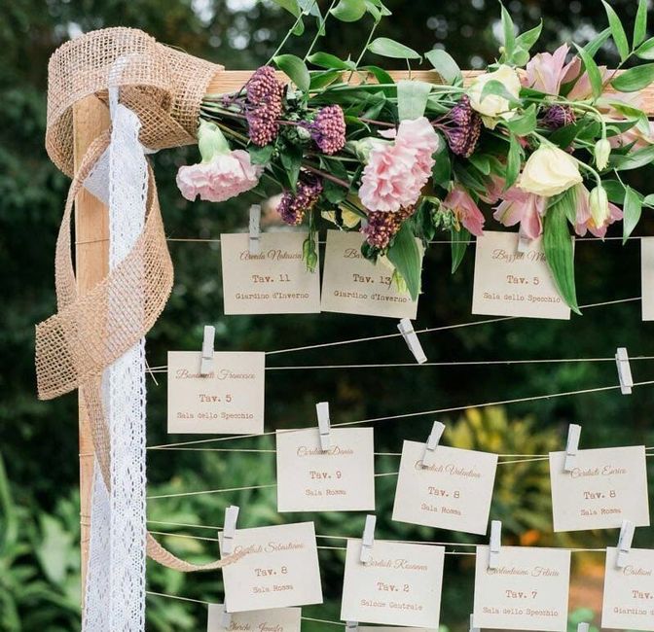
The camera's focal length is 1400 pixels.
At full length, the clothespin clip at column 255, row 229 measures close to 36 mm.
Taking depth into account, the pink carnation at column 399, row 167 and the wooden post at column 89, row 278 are 246 mm apart.
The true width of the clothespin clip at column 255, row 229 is 7 mm.
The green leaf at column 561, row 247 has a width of 19 mm.
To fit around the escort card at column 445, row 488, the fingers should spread 69 mm.
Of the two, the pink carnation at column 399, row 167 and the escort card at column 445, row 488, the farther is the escort card.
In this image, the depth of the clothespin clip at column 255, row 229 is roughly 1005 mm.
